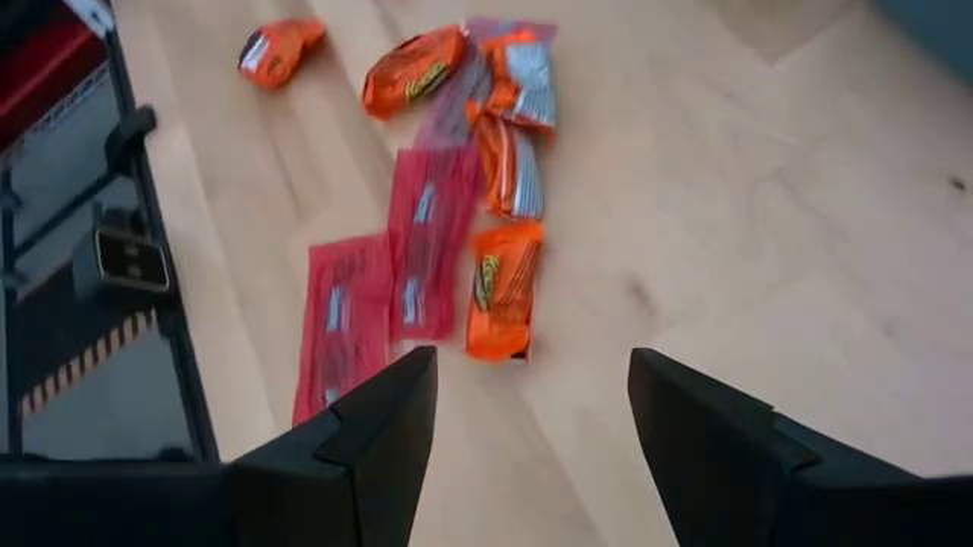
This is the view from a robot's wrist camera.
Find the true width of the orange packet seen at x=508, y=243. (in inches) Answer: 1.2
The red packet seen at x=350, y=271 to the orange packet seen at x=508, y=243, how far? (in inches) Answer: 4.0
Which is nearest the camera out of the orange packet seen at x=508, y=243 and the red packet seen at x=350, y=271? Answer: orange packet
